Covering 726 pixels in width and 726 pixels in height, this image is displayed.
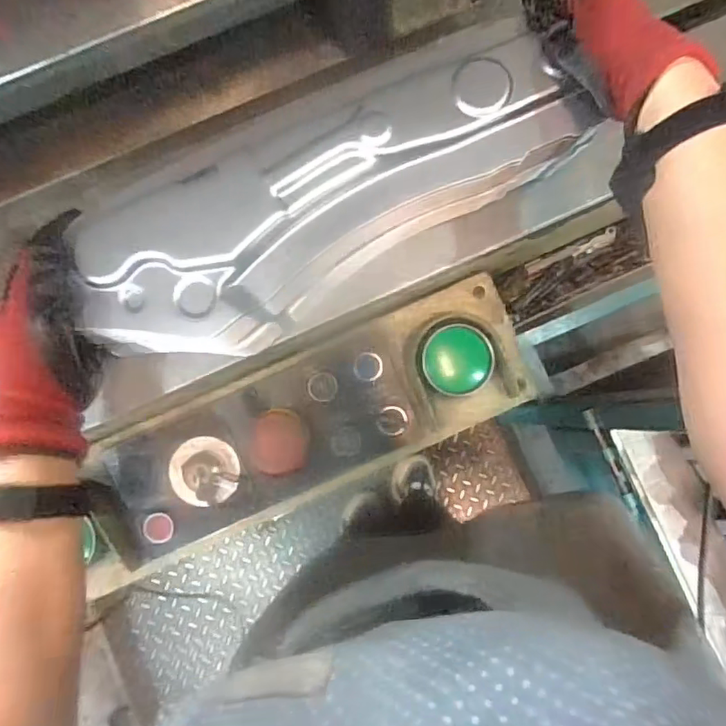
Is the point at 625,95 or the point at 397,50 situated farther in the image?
the point at 397,50

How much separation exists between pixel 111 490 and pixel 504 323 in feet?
1.376

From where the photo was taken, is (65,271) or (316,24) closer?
(65,271)

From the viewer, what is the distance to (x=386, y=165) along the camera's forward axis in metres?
0.405

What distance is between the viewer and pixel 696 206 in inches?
11.01

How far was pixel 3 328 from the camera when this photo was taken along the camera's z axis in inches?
14.83

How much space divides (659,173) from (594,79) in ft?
0.307

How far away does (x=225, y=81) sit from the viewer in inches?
19.23

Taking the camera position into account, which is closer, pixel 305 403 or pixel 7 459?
pixel 7 459

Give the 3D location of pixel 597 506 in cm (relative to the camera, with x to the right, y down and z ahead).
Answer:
(27.1, 16.6, 63.9)

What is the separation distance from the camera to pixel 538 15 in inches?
15.67

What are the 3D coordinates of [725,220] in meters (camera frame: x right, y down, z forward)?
(0.173, -0.068, 0.262)

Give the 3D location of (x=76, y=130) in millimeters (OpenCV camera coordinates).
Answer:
(-252, -205, 484)

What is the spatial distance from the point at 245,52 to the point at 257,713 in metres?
0.487

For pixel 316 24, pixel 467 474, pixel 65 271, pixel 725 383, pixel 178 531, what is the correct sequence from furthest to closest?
pixel 467 474 > pixel 178 531 > pixel 316 24 > pixel 65 271 > pixel 725 383

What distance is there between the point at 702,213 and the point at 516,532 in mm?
453

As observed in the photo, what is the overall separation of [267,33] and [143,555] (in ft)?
1.619

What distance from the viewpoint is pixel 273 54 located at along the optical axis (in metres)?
0.482

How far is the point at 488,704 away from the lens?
187 mm

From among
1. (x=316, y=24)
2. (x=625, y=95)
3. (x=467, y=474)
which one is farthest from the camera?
(x=467, y=474)

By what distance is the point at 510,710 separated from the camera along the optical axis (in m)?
0.183

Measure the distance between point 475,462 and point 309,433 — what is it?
0.763 meters

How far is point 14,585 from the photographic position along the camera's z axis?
0.311 m
